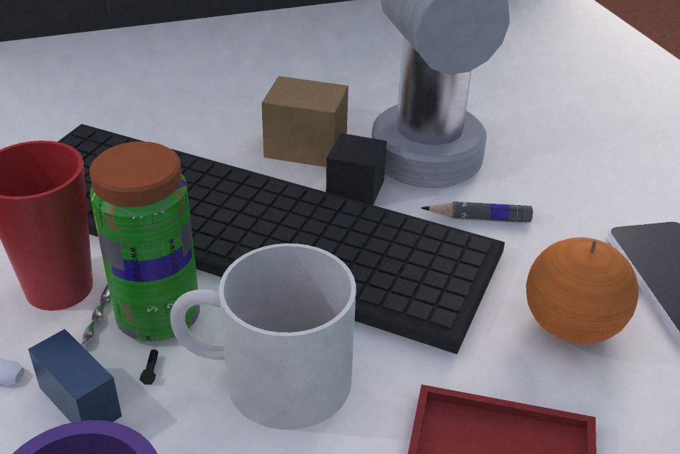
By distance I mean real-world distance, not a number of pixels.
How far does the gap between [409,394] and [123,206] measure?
9.18 inches

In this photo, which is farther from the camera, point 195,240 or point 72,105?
point 72,105

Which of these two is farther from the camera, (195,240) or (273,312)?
(195,240)

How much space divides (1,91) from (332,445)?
1.917 feet

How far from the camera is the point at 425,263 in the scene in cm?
66.2

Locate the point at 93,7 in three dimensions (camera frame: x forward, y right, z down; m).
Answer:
(1.003, -0.300, -0.266)

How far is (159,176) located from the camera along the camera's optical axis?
0.535 m

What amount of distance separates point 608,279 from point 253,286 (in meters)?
0.247

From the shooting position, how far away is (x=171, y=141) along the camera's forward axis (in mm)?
826

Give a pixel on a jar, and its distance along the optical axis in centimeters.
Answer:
(144, 236), 54.4 centimeters

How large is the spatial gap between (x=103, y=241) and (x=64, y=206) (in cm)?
4.4

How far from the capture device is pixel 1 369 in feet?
1.879

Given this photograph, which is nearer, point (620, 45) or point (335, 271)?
point (335, 271)

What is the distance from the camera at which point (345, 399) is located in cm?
56.9

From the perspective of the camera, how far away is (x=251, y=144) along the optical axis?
826mm

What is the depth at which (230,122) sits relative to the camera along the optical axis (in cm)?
85.8

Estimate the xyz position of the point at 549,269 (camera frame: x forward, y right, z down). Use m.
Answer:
(0.591, 0.150, 0.030)

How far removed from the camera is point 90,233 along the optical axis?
0.704 metres
